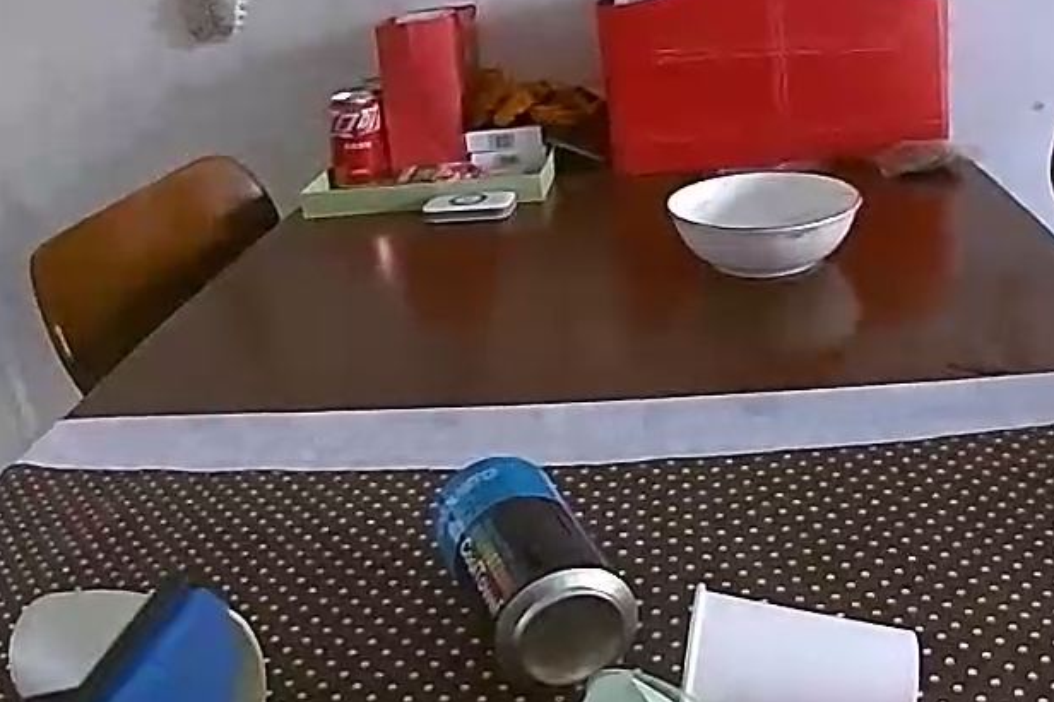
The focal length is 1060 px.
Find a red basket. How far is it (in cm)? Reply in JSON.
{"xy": [770, 60], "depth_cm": 122.1}
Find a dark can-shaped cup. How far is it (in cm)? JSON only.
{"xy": [531, 571], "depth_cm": 43.3}
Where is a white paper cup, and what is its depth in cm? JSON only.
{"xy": [801, 668], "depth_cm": 37.3}
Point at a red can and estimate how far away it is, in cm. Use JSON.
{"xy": [358, 139], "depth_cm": 127.9}
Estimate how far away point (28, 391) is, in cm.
160.9
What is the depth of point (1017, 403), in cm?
66.0
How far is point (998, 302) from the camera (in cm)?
82.5
